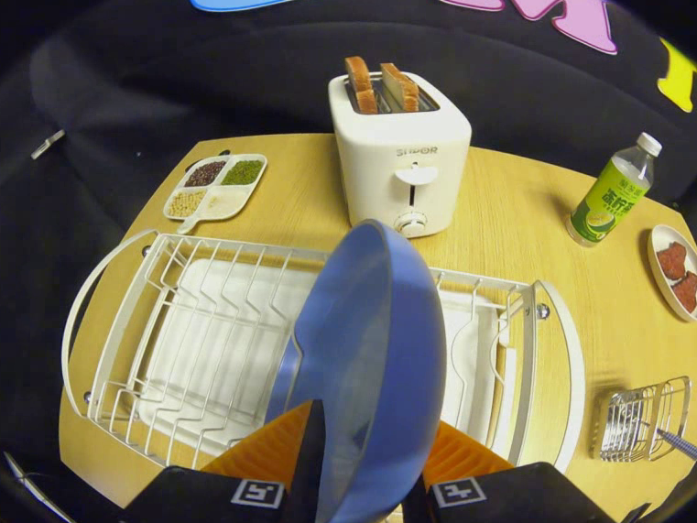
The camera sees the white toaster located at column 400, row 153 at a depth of 24.1 centimeters.
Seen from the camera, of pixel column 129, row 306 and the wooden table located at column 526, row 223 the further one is the wooden table located at column 526, row 223.
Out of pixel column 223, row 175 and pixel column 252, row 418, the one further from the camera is pixel column 223, row 175.
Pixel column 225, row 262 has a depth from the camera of 35.8 centimeters.
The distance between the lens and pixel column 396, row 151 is 23.9 centimeters.
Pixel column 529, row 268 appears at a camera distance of 32.6 centimeters.
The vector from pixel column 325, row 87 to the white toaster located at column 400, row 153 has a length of 36.4 centimeters.
